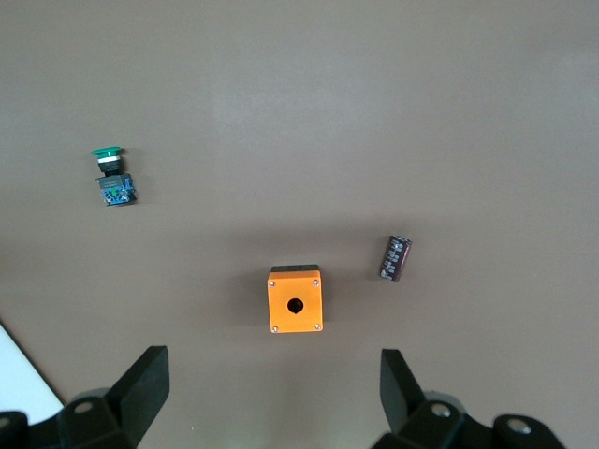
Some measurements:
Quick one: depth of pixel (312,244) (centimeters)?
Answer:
54.1 cm
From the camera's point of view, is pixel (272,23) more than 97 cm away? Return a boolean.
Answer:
false
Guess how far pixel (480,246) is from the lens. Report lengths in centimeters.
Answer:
54.1 cm
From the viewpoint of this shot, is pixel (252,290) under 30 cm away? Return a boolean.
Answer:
false
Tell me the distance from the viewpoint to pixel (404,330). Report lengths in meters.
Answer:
0.568 m
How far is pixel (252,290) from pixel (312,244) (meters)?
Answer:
0.117 m
